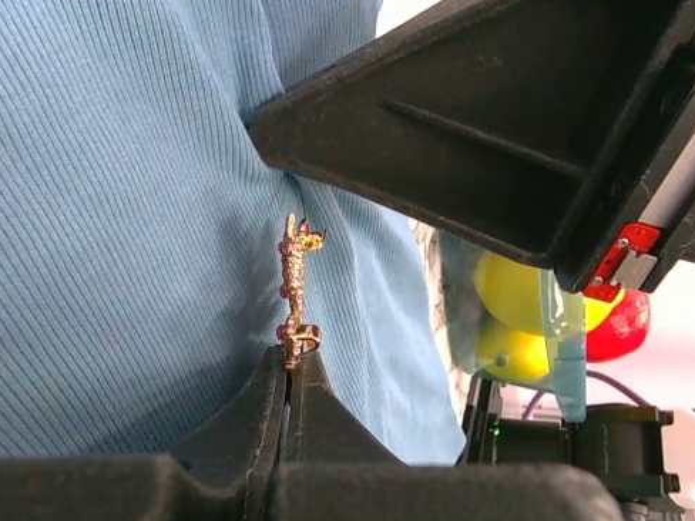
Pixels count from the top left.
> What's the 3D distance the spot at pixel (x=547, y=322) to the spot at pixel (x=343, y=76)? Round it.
24 cm
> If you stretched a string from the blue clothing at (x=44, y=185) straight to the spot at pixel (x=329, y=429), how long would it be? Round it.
6 cm
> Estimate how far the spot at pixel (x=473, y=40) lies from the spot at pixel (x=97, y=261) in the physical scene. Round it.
9 cm
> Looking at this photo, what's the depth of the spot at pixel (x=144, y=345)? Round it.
11 cm
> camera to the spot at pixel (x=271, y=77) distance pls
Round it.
14 cm
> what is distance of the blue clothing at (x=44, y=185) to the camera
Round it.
9 cm
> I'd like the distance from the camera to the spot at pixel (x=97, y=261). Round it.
10 cm
